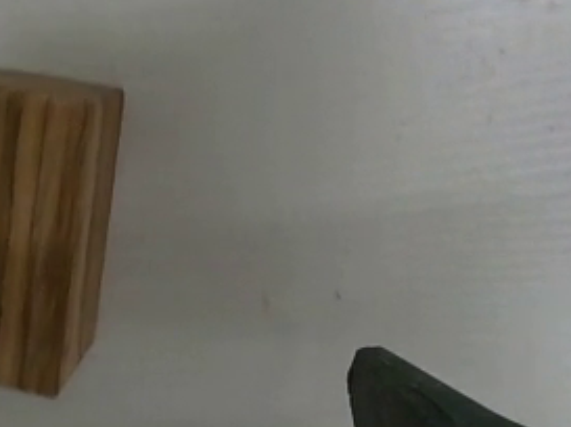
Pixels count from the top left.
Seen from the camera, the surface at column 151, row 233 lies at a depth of 17.8 centimeters.
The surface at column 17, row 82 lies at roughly 15.4 centimeters from the camera.
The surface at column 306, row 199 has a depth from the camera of 17.5 centimeters.
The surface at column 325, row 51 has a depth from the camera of 16.8 centimeters.
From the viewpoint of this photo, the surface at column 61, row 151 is 14.8 centimeters away.
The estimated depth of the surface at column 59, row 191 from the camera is 15.0 centimeters.
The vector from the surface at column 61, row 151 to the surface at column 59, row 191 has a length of 0.8 centimeters.
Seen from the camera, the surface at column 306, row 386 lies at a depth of 18.5 centimeters.
